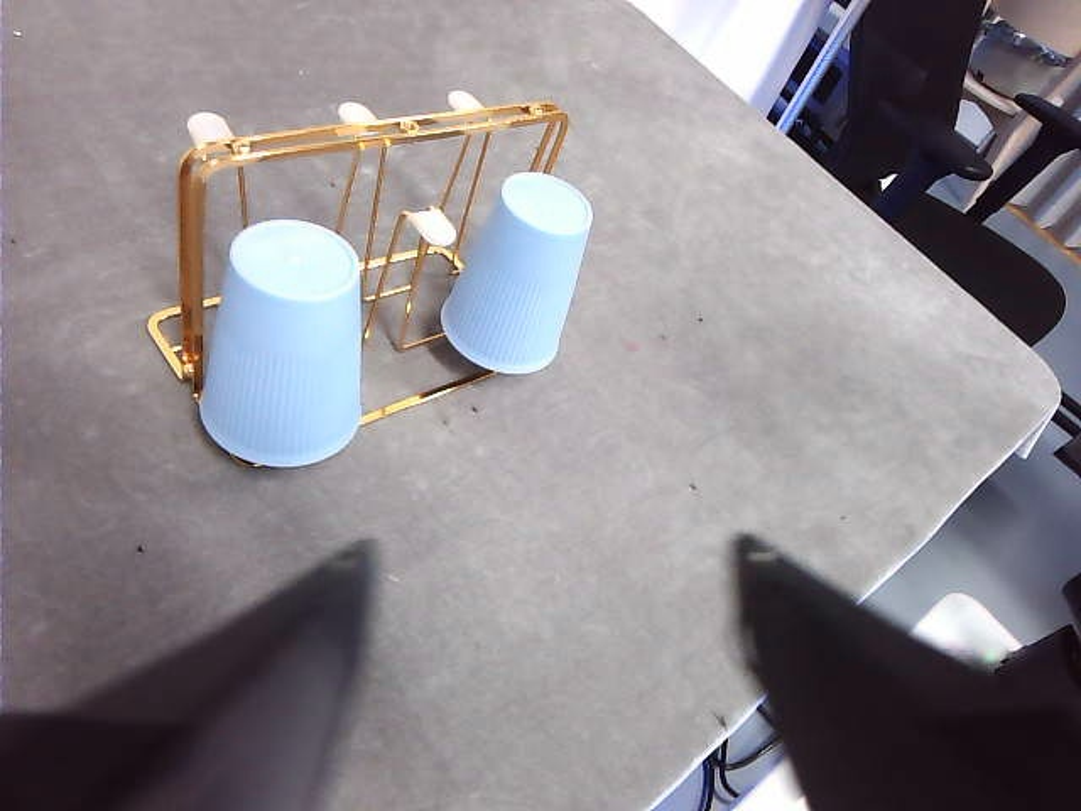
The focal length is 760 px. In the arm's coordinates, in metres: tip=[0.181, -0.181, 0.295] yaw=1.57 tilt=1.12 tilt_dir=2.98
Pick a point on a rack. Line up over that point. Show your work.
Rack: pixel (363, 139)
Spot straight below the gripper: below the picture
Offset right in the picture ≈ -0.066 m
Offset up in the picture ≈ 0.289 m
Picture right, in the arm's axes = (cos(yaw), sin(yaw)) = (cos(1.57), sin(1.57)) = (0.001, 1.000)
Picture up, in the arm's axes = (-sin(yaw), cos(yaw)) = (-1.000, 0.001)
Move = offset right × picture right + offset up × picture up = -0.066 × (0.001, 1.000) + 0.289 × (-1.000, 0.001) = (-0.289, -0.066) m
Goal = tip + move = (0.181, -0.181) + (-0.289, -0.066) = (-0.108, -0.247) m
Length of the move = √((-0.289)² + (-0.066)²) = 0.296 m
Lined up to begin with (within 0.02 m)? 0.296 ≥ 0.02, so no
